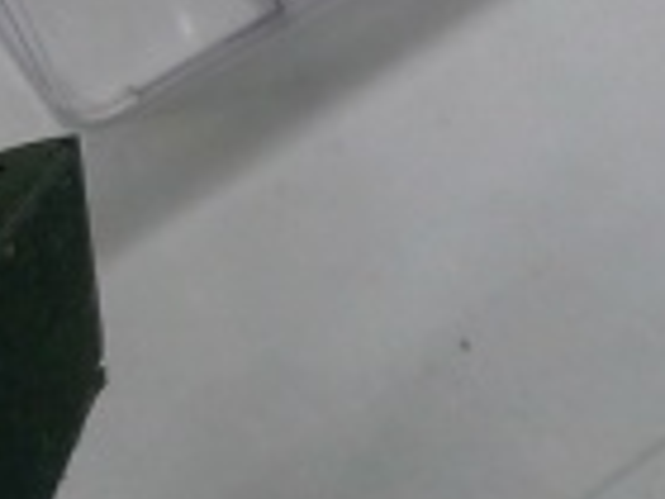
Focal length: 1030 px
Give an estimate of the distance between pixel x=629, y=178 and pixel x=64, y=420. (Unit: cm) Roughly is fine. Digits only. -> 11
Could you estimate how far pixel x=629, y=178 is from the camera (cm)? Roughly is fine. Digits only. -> 17
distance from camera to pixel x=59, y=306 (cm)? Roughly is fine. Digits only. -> 10
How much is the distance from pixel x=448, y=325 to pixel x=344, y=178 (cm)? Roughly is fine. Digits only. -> 3
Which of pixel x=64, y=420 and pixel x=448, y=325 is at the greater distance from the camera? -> pixel x=448, y=325
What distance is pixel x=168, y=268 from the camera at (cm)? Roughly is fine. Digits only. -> 17
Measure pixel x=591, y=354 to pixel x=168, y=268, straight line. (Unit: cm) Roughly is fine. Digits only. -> 7
